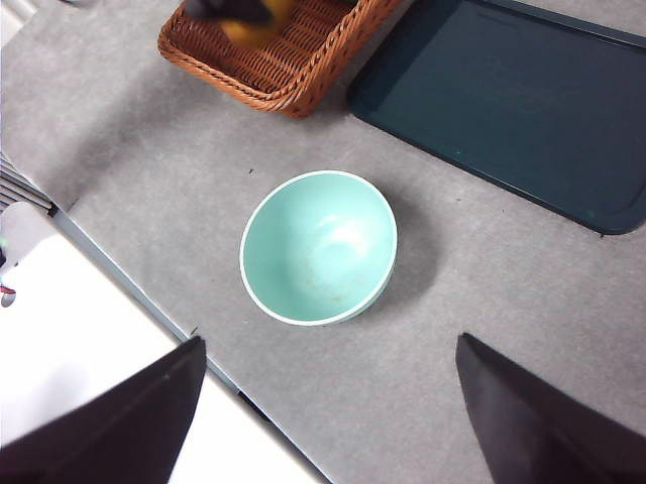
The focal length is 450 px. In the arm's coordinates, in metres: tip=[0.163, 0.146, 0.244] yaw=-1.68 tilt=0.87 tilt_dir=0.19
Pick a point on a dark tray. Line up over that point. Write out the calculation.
Dark tray: at (514, 102)
Going straight down, the gripper lands at: (438, 417)
Error right in the picture ~ 0.086 m
Error up in the picture ~ 0.242 m
Picture right, in the arm's axes = (cos(yaw), sin(yaw)) = (cos(-1.68), sin(-1.68)) = (-0.109, -0.994)
Picture up, in the arm's axes = (-sin(yaw), cos(yaw)) = (0.994, -0.109)
Move = error right * picture right + error up * picture up = 0.086 * (-0.109, -0.994) + 0.242 * (0.994, -0.109) = (0.231, -0.112) m
New position = tip + move = (0.163, 0.146) + (0.231, -0.112) = (0.394, 0.034) m
Length of the move = sqrt(0.231**2 + (-0.112)**2) = 0.257 m
Lined up before the move (within 0.02 m)? 0.257 >= 0.02, so no
